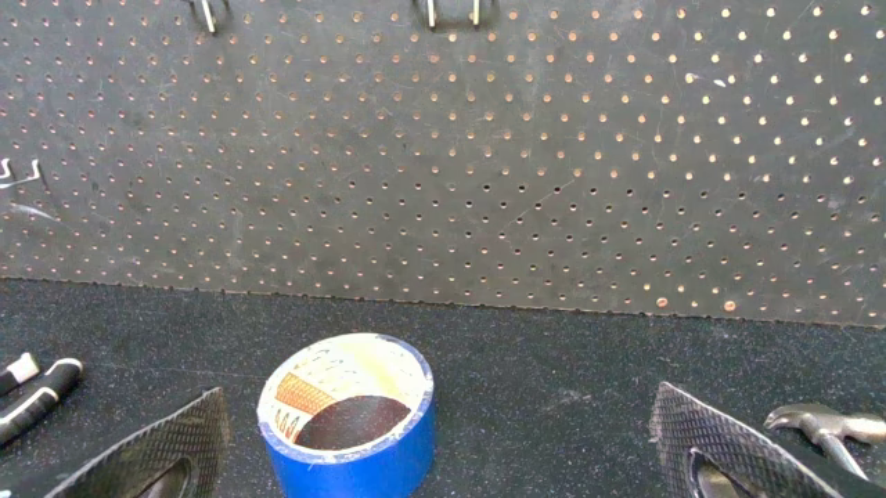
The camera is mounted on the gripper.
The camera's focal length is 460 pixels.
> If the hammer located at (x=825, y=426) and the tape roll located at (x=346, y=403) were swept rightward together in the camera's view, which of the tape roll located at (x=346, y=403) or the hammer located at (x=825, y=426) would be at the back, liable to be bumped from behind?
1. the tape roll
2. the hammer
1
> If someone said the hammer located at (x=825, y=426) is to the right of the tape roll located at (x=346, y=403) in this photo, would they be wrong?
1. yes
2. no
2
